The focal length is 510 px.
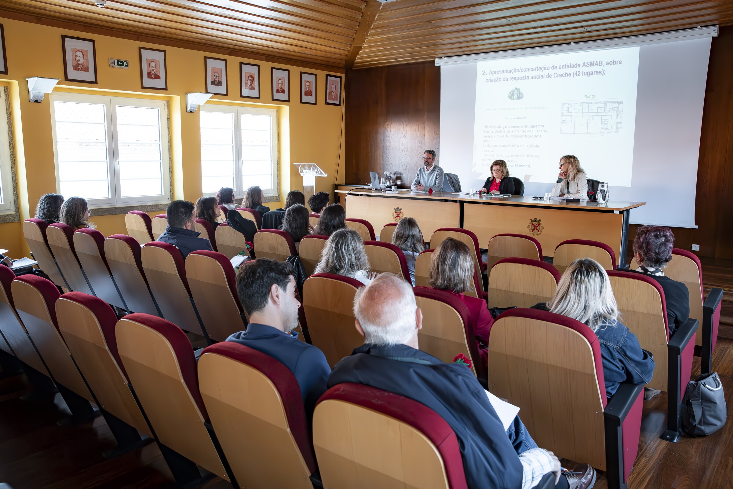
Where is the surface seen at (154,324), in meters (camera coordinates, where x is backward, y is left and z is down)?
(-1.72, 0.71, 0.27)

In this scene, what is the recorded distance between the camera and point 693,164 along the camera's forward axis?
22.7 ft

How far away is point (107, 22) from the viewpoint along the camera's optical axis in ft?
22.8

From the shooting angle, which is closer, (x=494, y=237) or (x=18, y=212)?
(x=494, y=237)

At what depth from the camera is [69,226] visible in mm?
4414

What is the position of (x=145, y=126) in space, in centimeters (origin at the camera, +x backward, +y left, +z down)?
(-811, 349, -187)

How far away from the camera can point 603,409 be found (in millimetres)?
1908

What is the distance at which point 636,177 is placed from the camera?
737 cm

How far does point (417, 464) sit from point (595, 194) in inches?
243

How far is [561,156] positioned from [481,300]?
6.31 meters

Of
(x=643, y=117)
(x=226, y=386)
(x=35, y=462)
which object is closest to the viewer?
(x=226, y=386)

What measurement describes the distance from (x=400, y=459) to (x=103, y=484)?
167cm

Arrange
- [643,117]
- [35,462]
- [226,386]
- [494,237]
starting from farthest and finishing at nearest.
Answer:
1. [643,117]
2. [494,237]
3. [35,462]
4. [226,386]

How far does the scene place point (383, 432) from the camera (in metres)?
1.19

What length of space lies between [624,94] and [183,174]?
6.81 metres

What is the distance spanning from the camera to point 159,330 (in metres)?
1.69

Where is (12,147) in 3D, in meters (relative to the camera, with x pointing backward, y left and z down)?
(-6.69, 4.62, -1.26)

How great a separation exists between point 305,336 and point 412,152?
24.1 ft

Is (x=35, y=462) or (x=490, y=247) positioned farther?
(x=490, y=247)

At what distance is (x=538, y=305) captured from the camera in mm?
2336

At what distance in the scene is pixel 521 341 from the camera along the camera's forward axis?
76.1 inches

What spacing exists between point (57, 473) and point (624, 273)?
2829 millimetres

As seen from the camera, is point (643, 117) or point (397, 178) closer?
point (643, 117)
